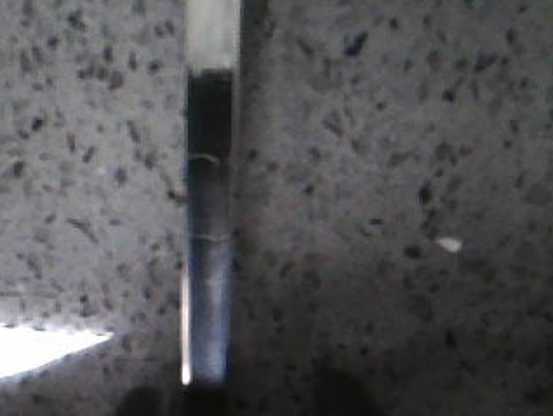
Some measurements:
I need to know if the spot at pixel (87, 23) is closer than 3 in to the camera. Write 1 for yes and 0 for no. 0
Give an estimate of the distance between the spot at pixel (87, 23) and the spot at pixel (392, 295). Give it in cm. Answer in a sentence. The Euclidean distance from the spot at pixel (87, 23) to the spot at pixel (392, 295) measures 5.9 cm.
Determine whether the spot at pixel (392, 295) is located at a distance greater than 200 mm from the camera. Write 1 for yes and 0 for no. 0
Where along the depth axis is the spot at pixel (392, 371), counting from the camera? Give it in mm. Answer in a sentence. The camera is separated from the spot at pixel (392, 371) by 125 mm.
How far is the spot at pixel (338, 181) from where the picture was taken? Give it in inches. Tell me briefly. The spot at pixel (338, 181) sits 4.9 in from the camera.
